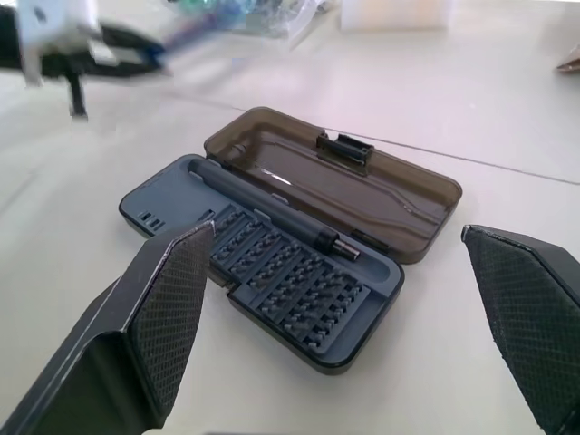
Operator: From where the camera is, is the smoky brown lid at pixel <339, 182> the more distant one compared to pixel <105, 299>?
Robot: yes
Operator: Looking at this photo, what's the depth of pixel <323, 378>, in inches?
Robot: 7.6 inches
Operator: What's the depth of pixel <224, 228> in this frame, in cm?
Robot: 24.9 centimeters
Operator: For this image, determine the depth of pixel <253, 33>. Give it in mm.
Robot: 518 millimeters
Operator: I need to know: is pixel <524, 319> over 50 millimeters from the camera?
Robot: yes
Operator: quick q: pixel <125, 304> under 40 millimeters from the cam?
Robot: no
